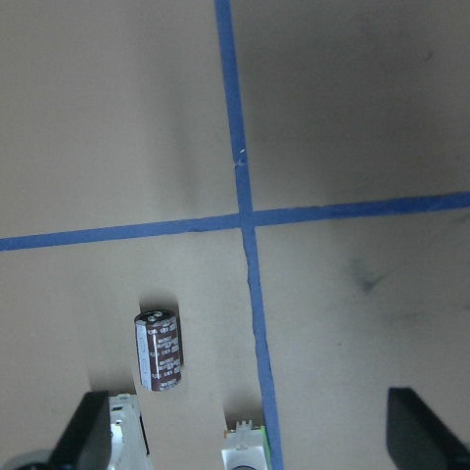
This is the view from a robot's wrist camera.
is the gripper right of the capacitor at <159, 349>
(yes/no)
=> Yes.
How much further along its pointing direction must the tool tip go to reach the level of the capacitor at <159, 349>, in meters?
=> Moving straight along its axis, the tool tip reaches the level of the capacitor at <159, 349> after 0.151 m.
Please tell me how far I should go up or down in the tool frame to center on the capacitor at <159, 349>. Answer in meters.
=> The up/down move of the end effector in its own frame that lines it up with the capacitor at <159, 349> is 0.037 m down.
